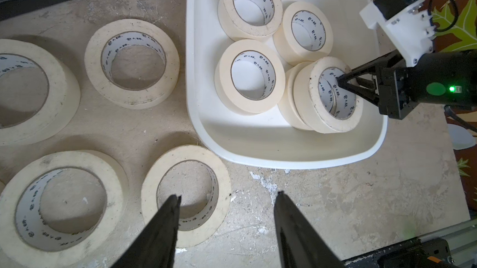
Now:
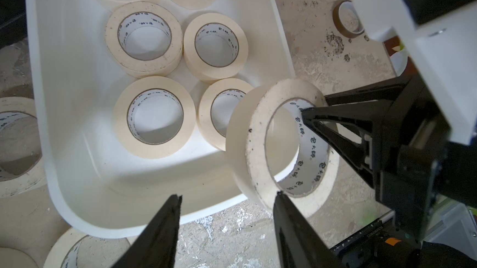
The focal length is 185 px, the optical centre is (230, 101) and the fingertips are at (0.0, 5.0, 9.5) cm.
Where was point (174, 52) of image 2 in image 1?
[275, 25]
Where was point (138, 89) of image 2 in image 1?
[243, 48]
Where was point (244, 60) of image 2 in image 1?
[327, 51]
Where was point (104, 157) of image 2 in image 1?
[199, 100]
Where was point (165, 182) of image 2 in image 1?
[244, 139]
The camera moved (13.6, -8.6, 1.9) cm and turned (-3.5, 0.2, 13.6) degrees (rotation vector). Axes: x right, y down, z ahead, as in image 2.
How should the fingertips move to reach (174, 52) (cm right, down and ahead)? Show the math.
Match in image 1: (275, 25)
Lens distortion: small
Corrected for the turn = (275, 25) rotated by (3.5, -0.2, -13.6) degrees = (255, 3)
Disparity in x = 255 - 174 = 81 px
Pixels from centre = 255 - 230 = 25 px
Depth = (focal length · move right - pixels from centre · move ahead) / disparity = (185 · 13.6 - 25 · 1.9) / 81 = (2516 - 47.5) / 81 = 2468.5 / 81 = 30.5 cm
Right of the camera ≈ -9.3 cm
Down from the camera ≈ -7.6 cm
Offset = (right, down, depth) - fingertips = (-9.3, -7.6, 30.5) - (0.0, 5.0, 9.5) = (-9.3, -12.6, 21.0) cm
Is that point where the fingertips would close? no
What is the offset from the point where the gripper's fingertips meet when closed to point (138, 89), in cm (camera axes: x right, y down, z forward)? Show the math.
Match in image 1: (243, 48)
Lens distortion: small
Corrected for the turn = (243, 48) rotated by (3.5, -0.2, -13.6) degrees = (228, 34)
Disparity in x = 228 - 138 = 90 px
Pixels from centre = 228 - 230 = -2 px
Depth = (focal length · move right - pixels from centre · move ahead) / disparity = (185 · 13.6 - (-2) · 1.9) / 90 = (2516 - (-3.8)) / 90 = 2519.8 / 90 = 28.0 cm
Right of the camera = (x - centre x) · depth / focal length = (138 - 230) · 28.0 / 185 = -13.9 cm
Down from the camera = (y - centre y) · depth / focal length = (89 - 101) · 28.0 / 185 = -1.8 cm
Offset = (right, down, depth) - fingertips = (-13.9, -1.8, 28.0) - (0.0, 5.0, 9.5) = (-13.9, -6.8, 18.5) cm
Is that point where the fingertips would close? no
